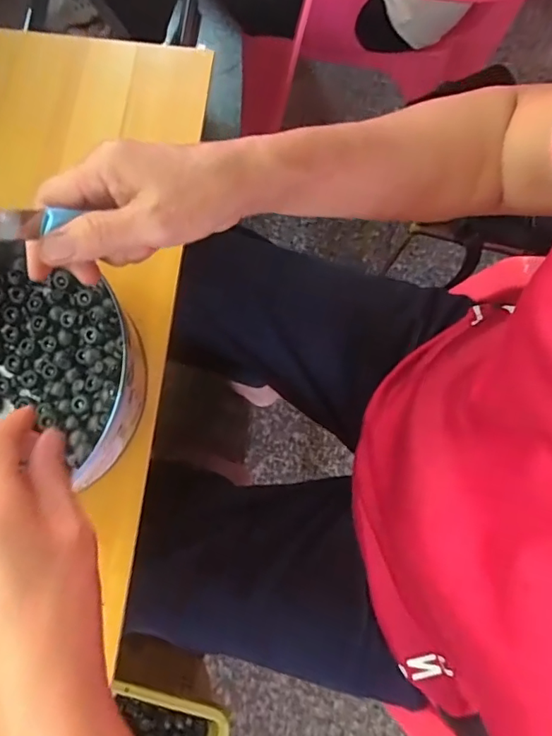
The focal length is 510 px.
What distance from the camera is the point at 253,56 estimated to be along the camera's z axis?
30.36 inches

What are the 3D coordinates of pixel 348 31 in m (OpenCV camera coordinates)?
(0.095, -0.467, 0.681)

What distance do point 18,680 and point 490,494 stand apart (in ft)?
0.768

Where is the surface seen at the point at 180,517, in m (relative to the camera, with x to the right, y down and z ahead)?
(-0.088, 0.128, 0.446)

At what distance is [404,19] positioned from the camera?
0.654 meters

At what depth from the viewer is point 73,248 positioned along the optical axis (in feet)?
0.835

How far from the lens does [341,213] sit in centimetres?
35.4

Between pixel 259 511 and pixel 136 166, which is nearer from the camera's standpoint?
pixel 136 166

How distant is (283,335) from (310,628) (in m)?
0.264

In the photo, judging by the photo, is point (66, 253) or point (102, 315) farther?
point (102, 315)

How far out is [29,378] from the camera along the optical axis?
1.201ft

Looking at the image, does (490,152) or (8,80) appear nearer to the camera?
(490,152)

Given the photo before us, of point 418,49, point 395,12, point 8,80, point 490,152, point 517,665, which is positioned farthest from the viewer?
point 418,49

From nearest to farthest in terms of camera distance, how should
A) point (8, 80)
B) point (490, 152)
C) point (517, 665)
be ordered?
point (517, 665) < point (490, 152) < point (8, 80)

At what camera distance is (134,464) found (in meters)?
0.375

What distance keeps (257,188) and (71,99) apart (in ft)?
0.948

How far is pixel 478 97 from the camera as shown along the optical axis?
1.148ft

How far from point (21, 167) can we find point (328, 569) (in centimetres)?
46.0

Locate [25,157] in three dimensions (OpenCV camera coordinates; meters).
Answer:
(-0.242, -0.202, 0.439)

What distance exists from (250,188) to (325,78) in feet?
2.919

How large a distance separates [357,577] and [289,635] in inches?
3.13

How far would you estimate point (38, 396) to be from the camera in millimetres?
371

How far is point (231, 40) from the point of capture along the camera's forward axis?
1.028 metres
